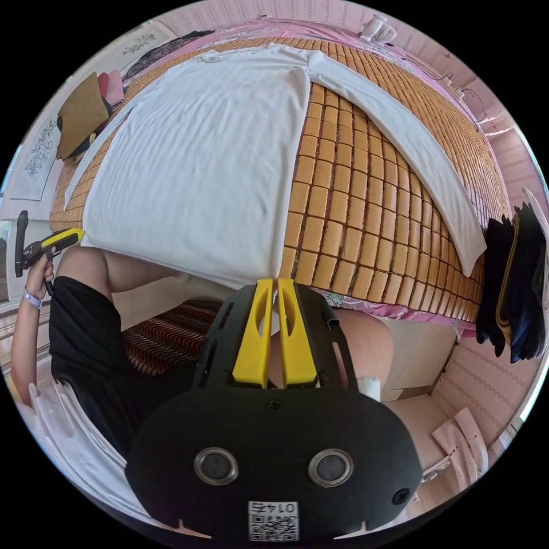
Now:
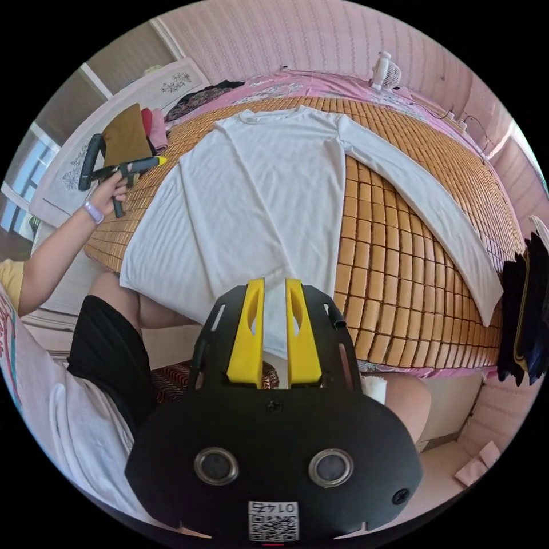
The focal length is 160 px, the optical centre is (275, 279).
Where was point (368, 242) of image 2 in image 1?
[331, 161]
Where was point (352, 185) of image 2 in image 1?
[316, 107]
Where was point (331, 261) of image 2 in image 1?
[285, 176]
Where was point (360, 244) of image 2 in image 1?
[321, 163]
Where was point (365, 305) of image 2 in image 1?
[325, 227]
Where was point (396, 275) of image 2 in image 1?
[363, 198]
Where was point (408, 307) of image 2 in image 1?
[376, 234]
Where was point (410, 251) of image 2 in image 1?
[381, 176]
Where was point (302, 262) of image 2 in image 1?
[252, 180]
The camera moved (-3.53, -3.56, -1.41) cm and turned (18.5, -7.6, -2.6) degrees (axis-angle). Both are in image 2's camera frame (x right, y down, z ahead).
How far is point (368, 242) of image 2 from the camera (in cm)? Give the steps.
Match in image 1: (331, 161)
Lens distortion: too large to triangulate
Depth by eye ≈ 21.2 cm
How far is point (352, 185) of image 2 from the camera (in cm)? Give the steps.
Match in image 1: (316, 107)
Lens distortion: too large to triangulate
Depth by eye ≈ 23.7 cm
